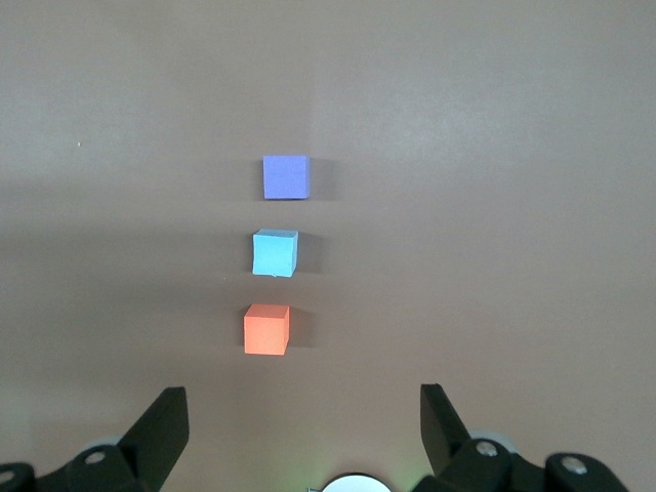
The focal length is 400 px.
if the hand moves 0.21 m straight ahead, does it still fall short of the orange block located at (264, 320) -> Yes
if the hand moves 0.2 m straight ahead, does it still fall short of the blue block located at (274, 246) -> Yes
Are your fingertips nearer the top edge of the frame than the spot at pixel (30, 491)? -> Yes.
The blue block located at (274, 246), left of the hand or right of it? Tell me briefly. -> Left for the blue block located at (274, 246).
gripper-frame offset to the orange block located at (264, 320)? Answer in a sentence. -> Go 0.085 m to the left, 0.101 m down and 0.429 m forward.
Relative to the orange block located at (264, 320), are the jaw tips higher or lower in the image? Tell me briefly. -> In the image, the jaw tips appear lower than the orange block located at (264, 320).
